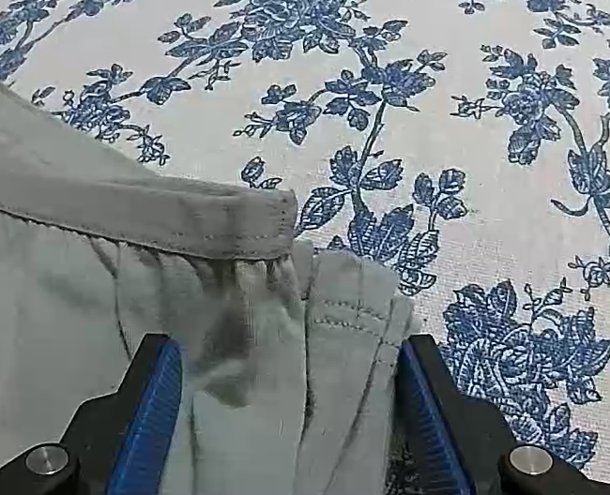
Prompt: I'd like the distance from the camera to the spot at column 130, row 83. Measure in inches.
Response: Its depth is about 8.3 inches.

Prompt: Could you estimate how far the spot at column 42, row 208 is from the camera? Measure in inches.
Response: Its depth is about 6.1 inches.

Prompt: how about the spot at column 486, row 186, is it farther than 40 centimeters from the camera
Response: No.

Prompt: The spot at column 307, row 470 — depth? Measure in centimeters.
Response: That's 11.5 centimeters.

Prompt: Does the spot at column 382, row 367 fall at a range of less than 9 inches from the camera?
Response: Yes.

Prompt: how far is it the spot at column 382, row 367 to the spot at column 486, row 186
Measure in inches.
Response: Roughly 2.9 inches in a straight line.

